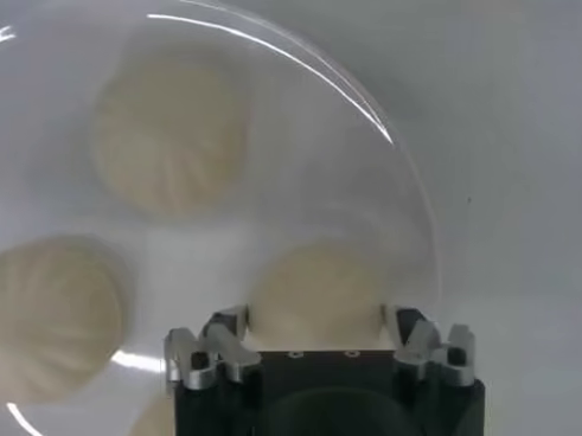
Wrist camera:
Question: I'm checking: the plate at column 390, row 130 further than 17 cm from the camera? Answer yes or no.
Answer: yes

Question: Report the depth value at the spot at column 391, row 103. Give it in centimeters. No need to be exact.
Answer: Estimated at 25 cm.

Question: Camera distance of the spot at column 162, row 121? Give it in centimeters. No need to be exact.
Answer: Roughly 24 cm from the viewpoint.

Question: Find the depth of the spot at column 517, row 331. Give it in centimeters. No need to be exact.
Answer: I'd estimate 26 cm.

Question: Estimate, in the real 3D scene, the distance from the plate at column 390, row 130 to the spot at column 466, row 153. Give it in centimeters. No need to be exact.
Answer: I get 6 cm.

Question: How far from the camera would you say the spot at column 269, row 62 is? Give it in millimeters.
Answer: I'd say 244 mm.

